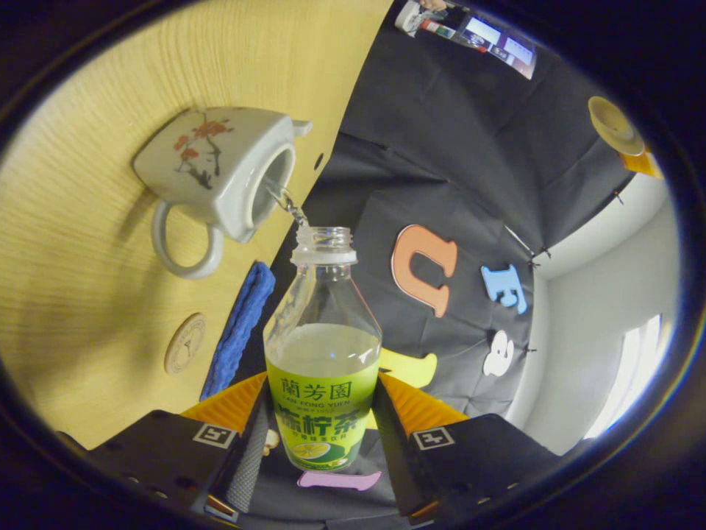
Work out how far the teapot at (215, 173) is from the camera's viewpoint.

7.3 centimeters

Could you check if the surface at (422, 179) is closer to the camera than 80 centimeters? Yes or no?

no

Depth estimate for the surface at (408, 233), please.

86.3 centimeters

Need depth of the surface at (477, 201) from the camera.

107.2 centimeters

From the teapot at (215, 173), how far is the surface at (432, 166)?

108.6 centimeters

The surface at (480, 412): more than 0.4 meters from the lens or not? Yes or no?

yes

